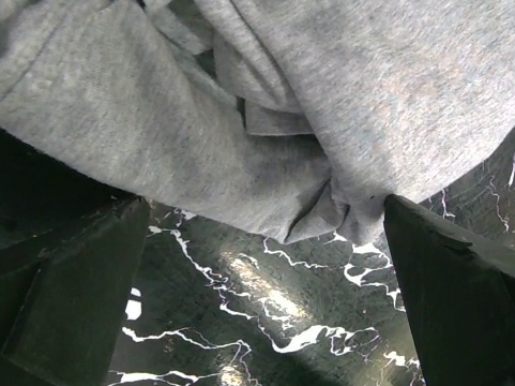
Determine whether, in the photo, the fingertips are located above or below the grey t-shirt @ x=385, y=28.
below
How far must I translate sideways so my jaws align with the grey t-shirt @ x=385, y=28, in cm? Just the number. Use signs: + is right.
3.6
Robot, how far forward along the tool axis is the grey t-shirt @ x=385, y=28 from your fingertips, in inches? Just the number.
1.0
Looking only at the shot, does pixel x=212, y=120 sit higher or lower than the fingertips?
higher
